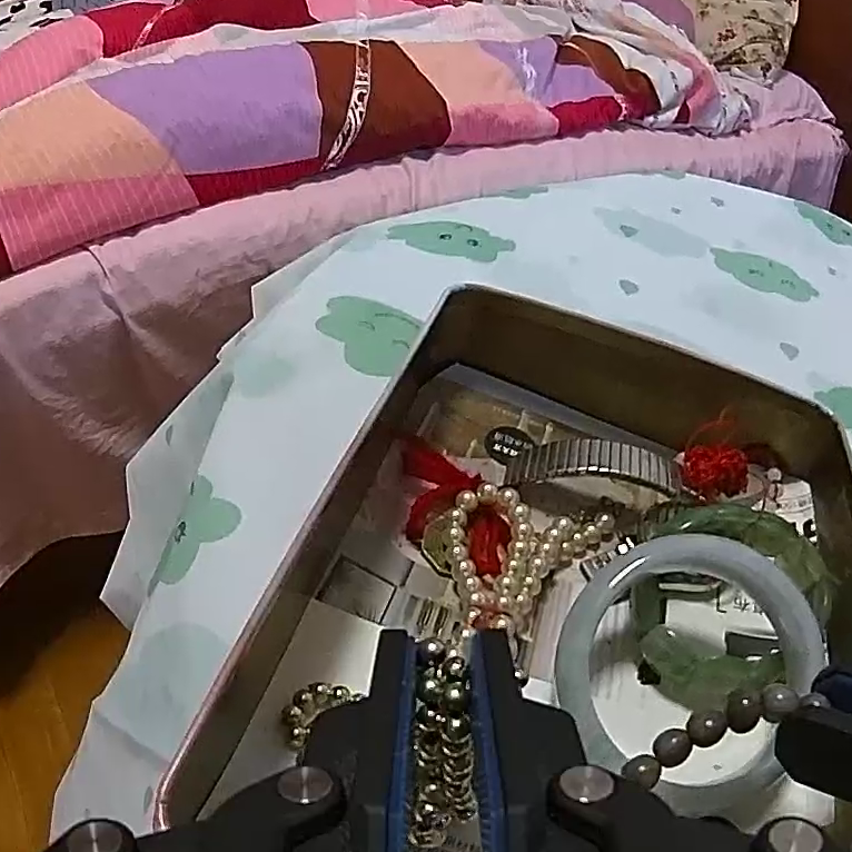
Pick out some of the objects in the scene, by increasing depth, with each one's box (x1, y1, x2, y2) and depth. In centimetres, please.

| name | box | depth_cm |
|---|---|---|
| pale jade bangle | [554, 535, 825, 816] | 15.8 |
| pearl necklace | [447, 484, 615, 637] | 17.6 |

